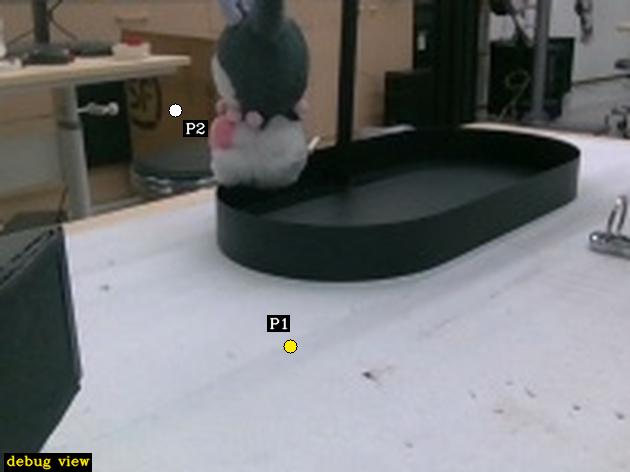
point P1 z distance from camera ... 27.5 cm
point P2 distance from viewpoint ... 229.8 cm
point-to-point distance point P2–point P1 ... 213.0 cm
